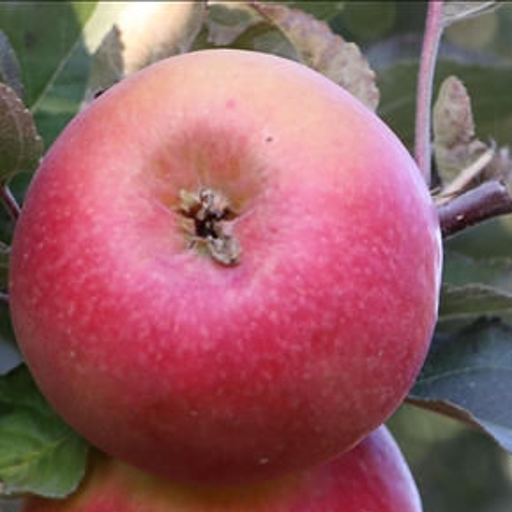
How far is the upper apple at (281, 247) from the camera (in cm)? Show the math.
Edges: (10, 266), (442, 266)
Physical span ≈ 7.3 cm
Span in pixels = 442 - 10 = 432 px
Focal length ≈ 3740 px
Depth = focal length · physical span / span in pixels = 3740 · 7.3 / 432 = 63.2 cm
